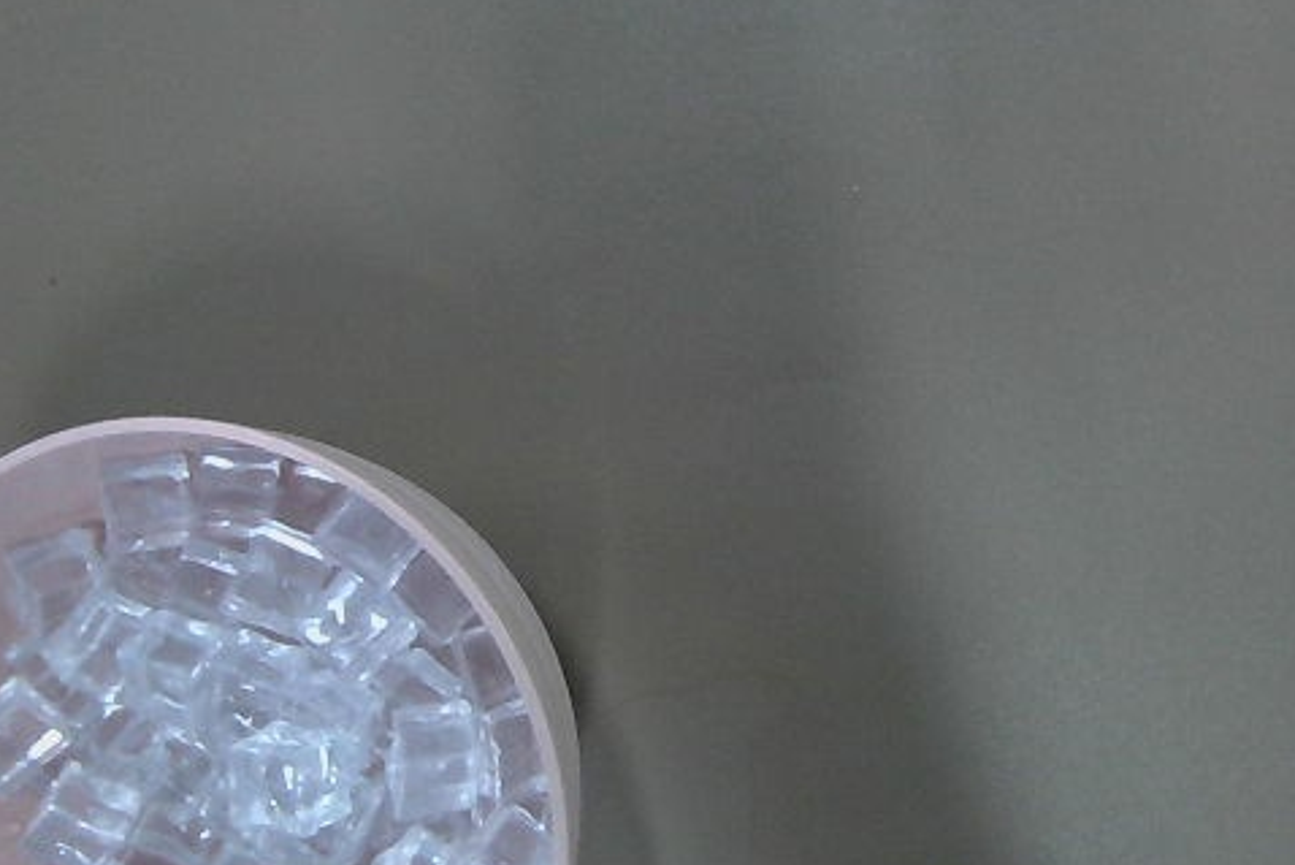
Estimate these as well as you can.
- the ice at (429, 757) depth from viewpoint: 33.6 cm
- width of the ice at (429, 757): 2.6 cm
